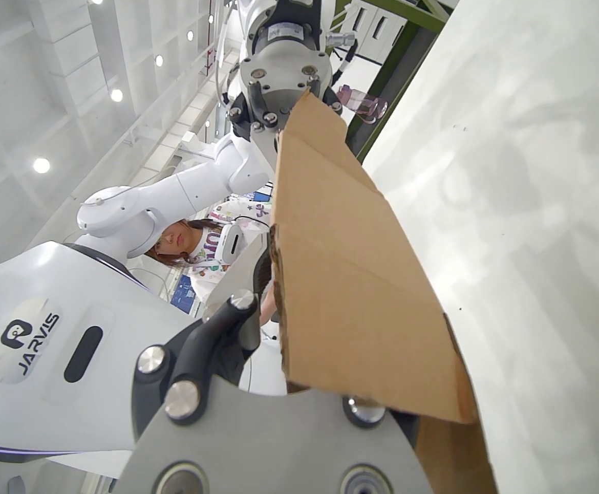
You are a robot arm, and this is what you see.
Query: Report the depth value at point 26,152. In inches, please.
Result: Approximately 120.8 in.
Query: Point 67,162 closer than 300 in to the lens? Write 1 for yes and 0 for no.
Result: 1
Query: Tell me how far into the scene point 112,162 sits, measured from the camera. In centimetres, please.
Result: Approximately 446.7 cm.
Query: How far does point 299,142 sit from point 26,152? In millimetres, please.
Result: Approximately 5225 mm.
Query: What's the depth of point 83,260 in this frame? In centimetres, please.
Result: Approximately 34.5 cm.
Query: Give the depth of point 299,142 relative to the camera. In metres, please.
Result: Approximately 0.117 m.
